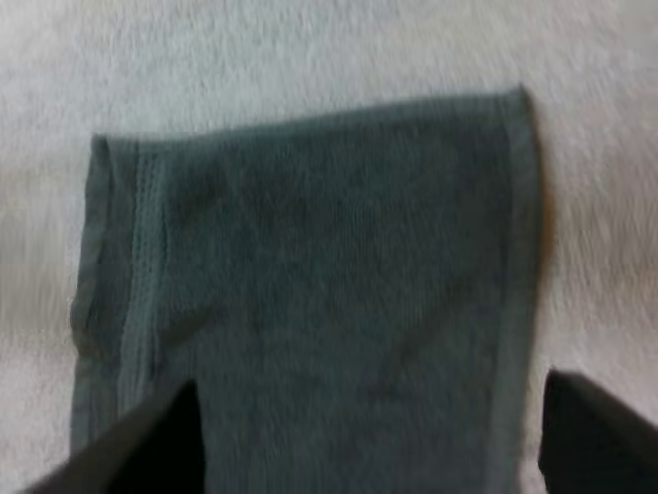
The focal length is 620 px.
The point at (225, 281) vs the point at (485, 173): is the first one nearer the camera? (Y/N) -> N
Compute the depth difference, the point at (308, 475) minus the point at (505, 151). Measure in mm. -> Something like 44 millimeters.
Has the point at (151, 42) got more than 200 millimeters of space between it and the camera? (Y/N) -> Y
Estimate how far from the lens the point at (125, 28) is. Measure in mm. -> That's 406 millimeters.
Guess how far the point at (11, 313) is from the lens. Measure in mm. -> I'd estimate 451 millimeters.
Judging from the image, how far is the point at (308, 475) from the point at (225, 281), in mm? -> Approximately 117 millimeters.
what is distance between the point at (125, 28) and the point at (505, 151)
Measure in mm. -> Estimated: 261 millimeters.
